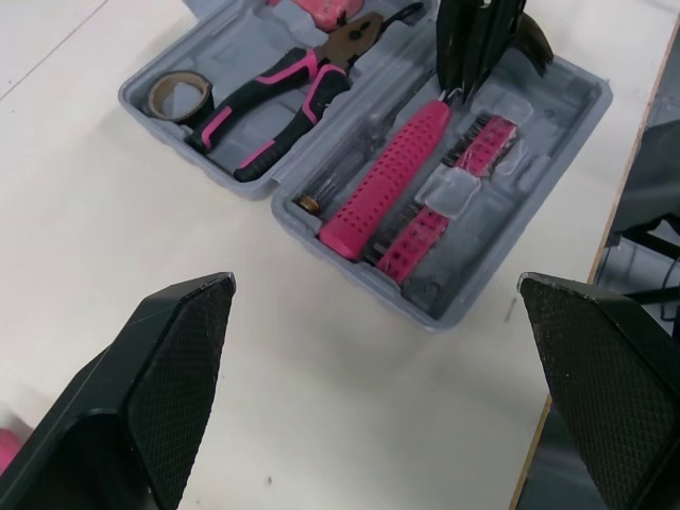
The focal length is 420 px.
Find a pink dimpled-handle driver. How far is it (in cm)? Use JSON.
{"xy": [388, 175], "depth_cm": 23.7}
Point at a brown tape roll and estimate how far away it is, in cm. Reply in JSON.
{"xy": [175, 108], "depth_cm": 26.6}
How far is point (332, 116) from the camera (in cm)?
25.5
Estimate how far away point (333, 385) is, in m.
0.210
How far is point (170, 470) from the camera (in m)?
0.066
